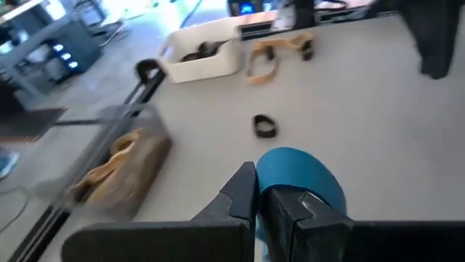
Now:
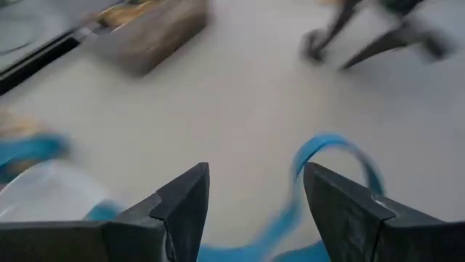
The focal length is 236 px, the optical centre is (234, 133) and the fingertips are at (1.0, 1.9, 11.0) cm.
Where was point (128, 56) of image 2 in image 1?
[112, 207]
